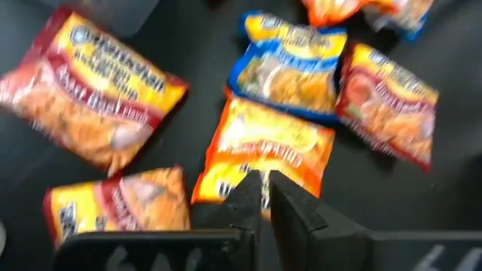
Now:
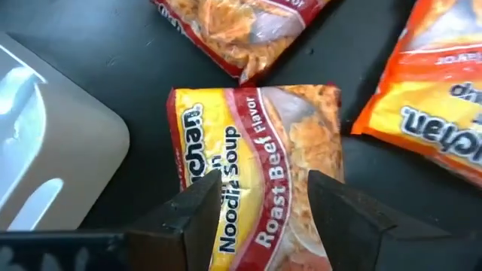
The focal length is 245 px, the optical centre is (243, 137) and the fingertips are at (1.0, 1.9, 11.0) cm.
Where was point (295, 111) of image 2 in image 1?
[149, 194]
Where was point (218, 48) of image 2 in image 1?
[86, 155]
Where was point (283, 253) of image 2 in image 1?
out of view
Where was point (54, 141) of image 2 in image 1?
out of view
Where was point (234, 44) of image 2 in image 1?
[99, 152]
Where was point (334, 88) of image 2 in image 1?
[177, 169]
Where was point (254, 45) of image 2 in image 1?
[115, 150]
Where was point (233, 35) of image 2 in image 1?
[97, 146]
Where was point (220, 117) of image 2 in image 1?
[90, 209]
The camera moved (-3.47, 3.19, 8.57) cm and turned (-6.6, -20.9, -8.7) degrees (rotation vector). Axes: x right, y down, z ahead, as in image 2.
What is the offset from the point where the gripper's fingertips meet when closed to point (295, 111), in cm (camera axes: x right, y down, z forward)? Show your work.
In image 1: (149, 194)
Lens distortion: small
Without the rotation = (149, 194) rotated by (6.6, 20.9, 8.7) degrees = (238, 155)
Shift in x = 238 - 295 = -57 px
Pixels from centre = 238 - 243 = -5 px
Depth = (focal length * move right - pixels from centre * move ahead) / shift = (245 * (-3.47) - (-5) * 8.57) / (-57) = (-850.15 - (-42.85)) / (-57) = -807.3 / (-57) = 14.2 cm
Right of the camera = (x - centre x) * depth / focal length = (295 - 243) * 14.2 / 245 = 3.0 cm
Down from the camera = (y - centre y) * depth / focal length = (111 - 137) * 14.2 / 245 = -1.5 cm
From the fingertips = (right, down, depth) - fingertips = (3.0, -1.5, 14.2) - (1.0, 1.9, 11.0) = (2.0, -3.4, 3.2) cm
If I closed now, would that point be between the fingertips? no
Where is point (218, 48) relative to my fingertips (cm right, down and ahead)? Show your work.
In image 1: (86, 155)
Lens distortion: small
Without the rotation = (86, 155) rotated by (6.6, 20.9, 8.7) degrees = (193, 112)
Shift in y = 112 - 48 = 64 px
Pixels from centre = 112 - 137 = -25 px
Depth = (focal length * move down - pixels from centre * move ahead) / shift = (245 * 3.19 - (-25) * 8.57) / 64 = (781.55 - (-214.25)) / 64 = 995.8 / 64 = 15.6 cm
Right of the camera = (x - centre x) * depth / focal length = (218 - 243) * 15.6 / 245 = -1.6 cm
Down from the camera = (y - centre y) * depth / focal length = (48 - 137) * 15.6 / 245 = -5.7 cm
From the fingertips = (right, down, depth) - fingertips = (-1.6, -5.7, 15.6) - (1.0, 1.9, 11.0) = (-2.6, -7.6, 4.6) cm
If I closed now, would that point be between the fingertips? no
